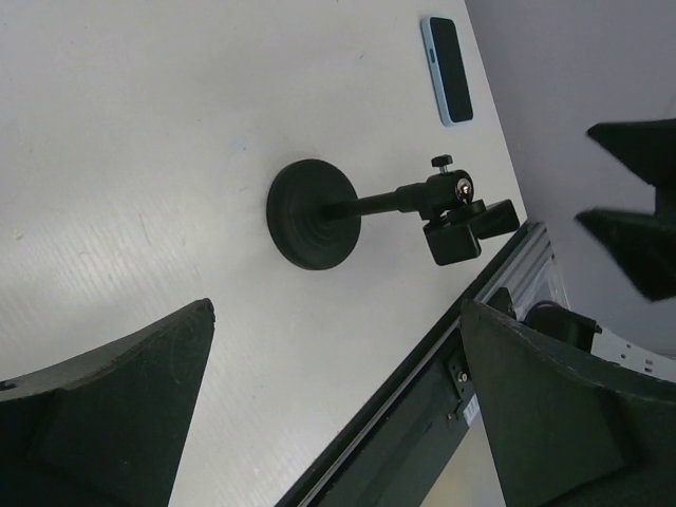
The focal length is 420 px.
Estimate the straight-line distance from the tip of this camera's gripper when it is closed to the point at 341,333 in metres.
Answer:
0.30

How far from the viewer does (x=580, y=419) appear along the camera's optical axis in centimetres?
7.4

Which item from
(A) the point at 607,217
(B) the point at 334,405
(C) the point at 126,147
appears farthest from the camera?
(B) the point at 334,405

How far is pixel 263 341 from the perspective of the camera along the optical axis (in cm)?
38.0

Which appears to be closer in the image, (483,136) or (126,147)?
(126,147)

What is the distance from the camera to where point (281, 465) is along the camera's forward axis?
0.39 metres

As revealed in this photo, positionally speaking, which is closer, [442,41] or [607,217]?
[607,217]

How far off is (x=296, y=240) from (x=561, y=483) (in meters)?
0.33

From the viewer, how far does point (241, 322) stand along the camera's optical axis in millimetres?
366

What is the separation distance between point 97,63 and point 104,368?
298 mm

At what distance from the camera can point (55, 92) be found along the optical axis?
0.28 metres

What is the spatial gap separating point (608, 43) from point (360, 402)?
60.8 centimetres

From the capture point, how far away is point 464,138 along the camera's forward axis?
61.8cm

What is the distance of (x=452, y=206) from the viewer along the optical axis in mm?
293

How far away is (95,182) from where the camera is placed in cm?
29.5

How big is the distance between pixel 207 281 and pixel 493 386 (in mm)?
278

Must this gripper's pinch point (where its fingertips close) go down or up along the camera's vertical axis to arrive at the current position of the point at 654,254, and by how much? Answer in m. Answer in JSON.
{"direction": "up", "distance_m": 0.021}

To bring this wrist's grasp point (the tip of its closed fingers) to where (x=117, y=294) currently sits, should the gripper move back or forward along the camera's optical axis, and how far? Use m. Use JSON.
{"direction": "forward", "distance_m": 0.152}

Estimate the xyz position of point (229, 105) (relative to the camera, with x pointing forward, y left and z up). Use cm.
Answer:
(36.7, 9.9, 13.8)

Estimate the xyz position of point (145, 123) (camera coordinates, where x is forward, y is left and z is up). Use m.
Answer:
(0.318, 0.151, 0.106)

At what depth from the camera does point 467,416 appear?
1.925ft

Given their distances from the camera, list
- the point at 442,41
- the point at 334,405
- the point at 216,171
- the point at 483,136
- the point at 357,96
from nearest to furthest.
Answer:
the point at 216,171
the point at 334,405
the point at 357,96
the point at 442,41
the point at 483,136

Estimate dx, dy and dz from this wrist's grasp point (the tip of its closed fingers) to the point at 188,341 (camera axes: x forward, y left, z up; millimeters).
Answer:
(-24, 45, -8)

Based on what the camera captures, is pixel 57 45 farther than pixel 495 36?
No

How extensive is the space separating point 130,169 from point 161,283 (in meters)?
0.09

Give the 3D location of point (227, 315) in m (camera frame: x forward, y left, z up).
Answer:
(0.358, 0.098, -0.048)

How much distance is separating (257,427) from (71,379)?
0.32 meters
